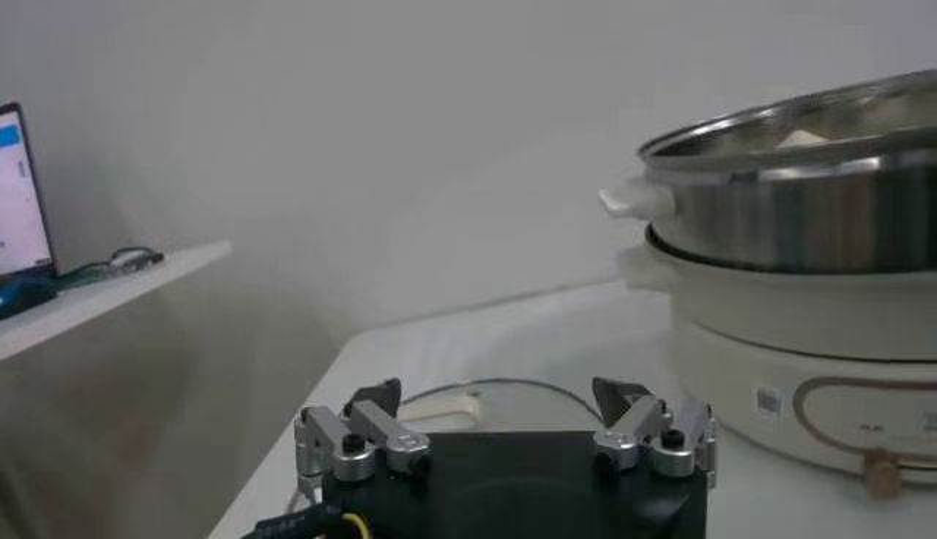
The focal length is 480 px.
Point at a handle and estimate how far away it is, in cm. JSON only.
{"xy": [641, 201], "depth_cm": 34.9}
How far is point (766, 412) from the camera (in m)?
0.32
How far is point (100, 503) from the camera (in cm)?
93.2
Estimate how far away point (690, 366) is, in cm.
38.8
